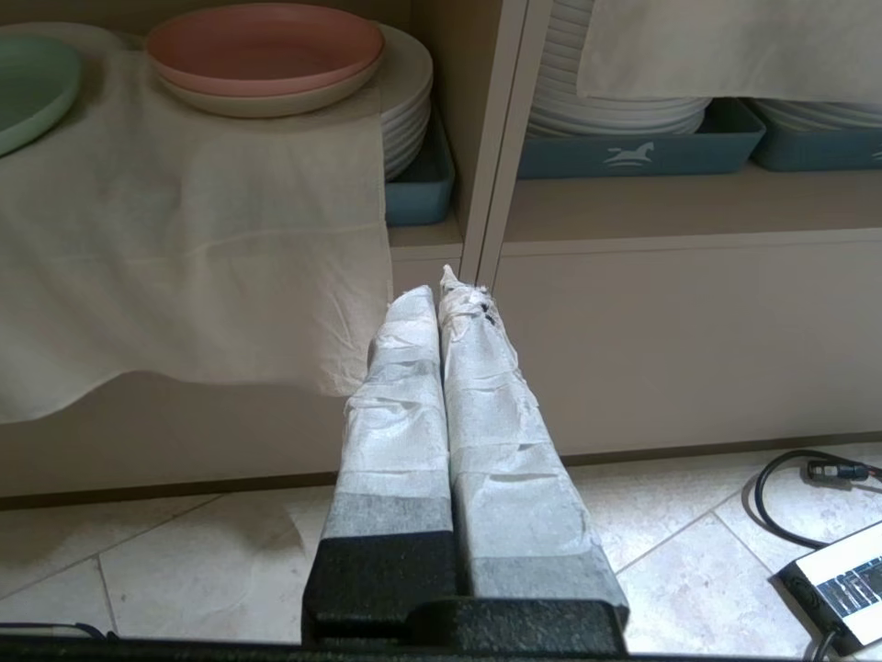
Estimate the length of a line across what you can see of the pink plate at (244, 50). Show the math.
Real span ≈ 18.6 cm
Endpoints: (148, 55), (382, 44)
Span in pixels = √((382 - 148)² + (55 - 44)²) = 234 px
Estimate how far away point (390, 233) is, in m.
0.477
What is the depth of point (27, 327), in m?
0.464
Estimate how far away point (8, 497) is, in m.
0.716
